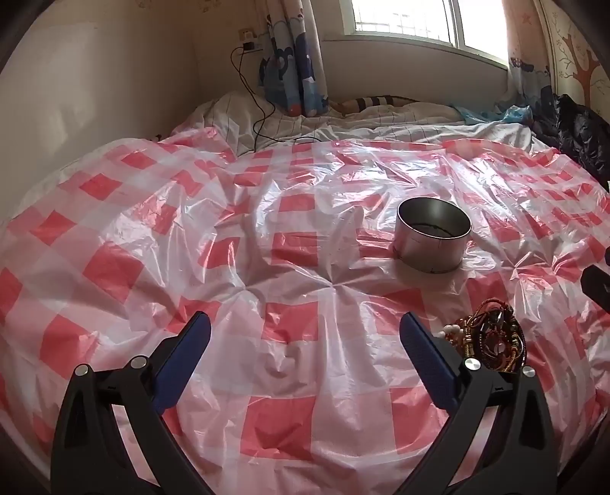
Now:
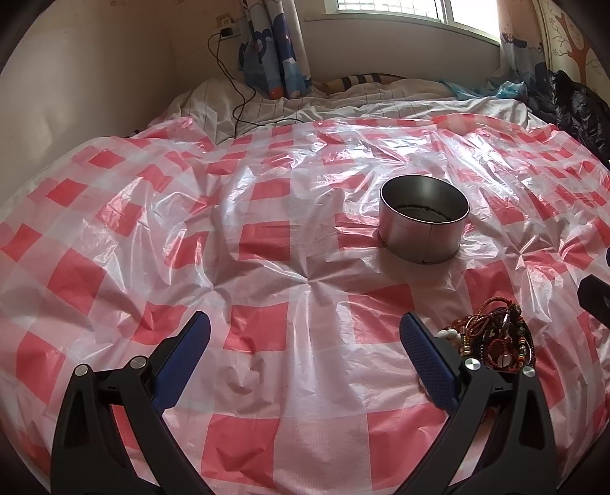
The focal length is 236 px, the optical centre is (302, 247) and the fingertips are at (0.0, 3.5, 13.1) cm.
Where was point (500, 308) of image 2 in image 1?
[495, 308]
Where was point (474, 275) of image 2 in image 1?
[474, 283]
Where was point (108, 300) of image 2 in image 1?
[145, 291]
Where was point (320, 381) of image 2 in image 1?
[349, 364]
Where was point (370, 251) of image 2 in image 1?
[387, 261]
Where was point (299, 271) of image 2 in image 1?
[325, 276]
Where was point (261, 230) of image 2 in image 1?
[291, 239]
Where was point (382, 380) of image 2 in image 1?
[401, 363]
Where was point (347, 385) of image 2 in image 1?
[372, 367]
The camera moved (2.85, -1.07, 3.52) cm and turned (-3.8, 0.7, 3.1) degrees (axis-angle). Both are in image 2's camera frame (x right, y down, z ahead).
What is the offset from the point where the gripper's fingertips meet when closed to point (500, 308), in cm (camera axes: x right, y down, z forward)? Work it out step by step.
Match in image 1: (495, 308)
Lens distortion: large, but it has little effect on this depth
With the camera's turn undone = (495, 308) rotated by (3.8, -0.7, -3.1) degrees = (490, 281)
Shift in y = 281 − 308 = -27 px
Pixels from centre = 281 − 247 = 34 px
Depth = (focal length × move down − pixels from centre × move ahead) / shift = (236 × (-1.07) − 34 × 3.52) / (-27) = (-252.52 − 119.68) / (-27) = -372.2 / (-27) = 13.8 cm
Right of the camera ≈ 16.3 cm
Down from the camera ≈ 5.0 cm
Offset = (right, down, depth) − fingertips = (16.3, 5.0, 13.8) − (0.0, 3.5, 13.1) = (16.3, 1.5, 0.7) cm
Is that point where the fingertips would close? no
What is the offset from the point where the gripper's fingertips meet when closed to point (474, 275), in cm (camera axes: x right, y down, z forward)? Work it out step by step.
Match in image 1: (474, 283)
Lens distortion: large, but it has little effect on this depth
With the camera's turn undone = (474, 283) rotated by (3.8, -0.7, -3.1) degrees = (470, 258)
Shift in y = 258 − 275 = -17 px
Pixels from centre = 258 − 247 = 11 px
Depth = (focal length × move down − pixels from centre × move ahead) / shift = (236 × (-1.07) − 11 × 3.52) / (-17) = (-252.52 − 38.72) / (-17) = -291.24 / (-17) = 17.1 cm
Right of the camera ≈ 15.6 cm
Down from the camera ≈ 2.6 cm
Offset = (right, down, depth) − fingertips = (15.6, 2.6, 17.1) − (0.0, 3.5, 13.1) = (15.6, -0.9, 4.0) cm
Is that point where the fingertips would close? no
